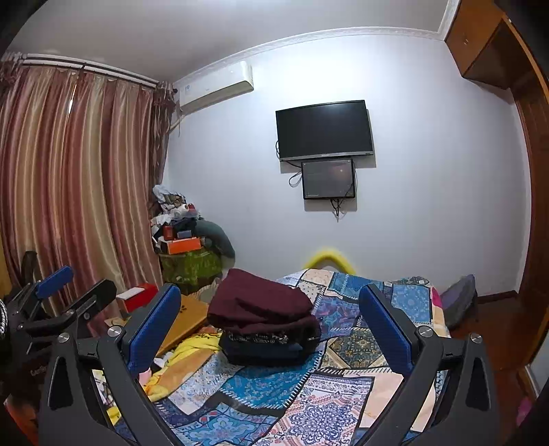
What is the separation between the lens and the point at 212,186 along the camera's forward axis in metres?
1.94

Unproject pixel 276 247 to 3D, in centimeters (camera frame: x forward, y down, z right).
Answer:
(180.3, 17.5, 7.1)

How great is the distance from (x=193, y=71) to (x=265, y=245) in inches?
80.66

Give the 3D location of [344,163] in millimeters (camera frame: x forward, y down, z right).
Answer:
(1408, -457, 551)

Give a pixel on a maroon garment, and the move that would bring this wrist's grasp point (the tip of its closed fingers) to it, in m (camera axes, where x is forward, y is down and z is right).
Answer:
[257, 302], offset (0.391, 0.156, -0.026)

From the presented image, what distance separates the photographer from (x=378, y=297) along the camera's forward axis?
0.343ft

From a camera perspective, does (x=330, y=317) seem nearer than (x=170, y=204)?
Yes

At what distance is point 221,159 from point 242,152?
0.22 metres

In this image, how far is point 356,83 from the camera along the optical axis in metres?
1.30

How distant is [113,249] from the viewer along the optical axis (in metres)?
1.42

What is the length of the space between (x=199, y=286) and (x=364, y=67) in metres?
2.30

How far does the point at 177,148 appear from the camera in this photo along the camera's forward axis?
206.5cm

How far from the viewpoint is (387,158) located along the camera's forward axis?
133.6 cm

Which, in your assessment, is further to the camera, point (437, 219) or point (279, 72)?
point (279, 72)

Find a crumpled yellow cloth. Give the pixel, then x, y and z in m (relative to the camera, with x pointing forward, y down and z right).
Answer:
(178,360), at (0.511, 0.407, -0.271)

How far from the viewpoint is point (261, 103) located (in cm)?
164.0

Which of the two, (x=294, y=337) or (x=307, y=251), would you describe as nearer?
(x=294, y=337)

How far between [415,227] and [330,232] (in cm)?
69.3

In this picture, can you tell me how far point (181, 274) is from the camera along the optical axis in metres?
1.67
